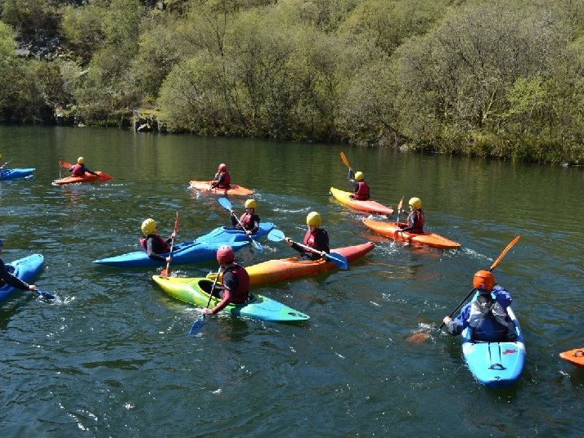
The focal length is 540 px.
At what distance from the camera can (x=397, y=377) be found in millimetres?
7684

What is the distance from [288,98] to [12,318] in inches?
1634

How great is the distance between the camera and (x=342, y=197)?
65.1 ft

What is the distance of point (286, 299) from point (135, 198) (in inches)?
419

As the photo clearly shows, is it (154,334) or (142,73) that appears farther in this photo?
(142,73)

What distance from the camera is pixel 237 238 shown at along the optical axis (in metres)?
13.6

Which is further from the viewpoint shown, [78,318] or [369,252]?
[369,252]

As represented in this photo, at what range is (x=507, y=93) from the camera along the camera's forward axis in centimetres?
3469

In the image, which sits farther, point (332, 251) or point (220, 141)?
point (220, 141)

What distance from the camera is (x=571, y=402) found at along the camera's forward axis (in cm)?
707

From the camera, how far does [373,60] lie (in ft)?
152

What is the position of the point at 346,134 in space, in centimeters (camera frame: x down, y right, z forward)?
(-733, 471, 4631)

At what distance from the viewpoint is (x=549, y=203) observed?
20797 mm

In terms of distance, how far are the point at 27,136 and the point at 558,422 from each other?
44.4m

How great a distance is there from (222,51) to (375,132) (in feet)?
57.1

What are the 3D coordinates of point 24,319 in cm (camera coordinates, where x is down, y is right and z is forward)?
(175, -462, 925)

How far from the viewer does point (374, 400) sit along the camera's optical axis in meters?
7.11

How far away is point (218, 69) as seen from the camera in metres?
49.5

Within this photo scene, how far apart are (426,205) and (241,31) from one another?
3477cm

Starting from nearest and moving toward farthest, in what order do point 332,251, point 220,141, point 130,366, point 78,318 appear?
1. point 130,366
2. point 78,318
3. point 332,251
4. point 220,141

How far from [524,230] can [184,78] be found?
40030 millimetres

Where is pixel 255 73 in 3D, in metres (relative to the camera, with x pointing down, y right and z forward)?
(-13.27, -3.33, 48.91)

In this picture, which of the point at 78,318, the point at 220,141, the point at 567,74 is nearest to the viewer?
the point at 78,318
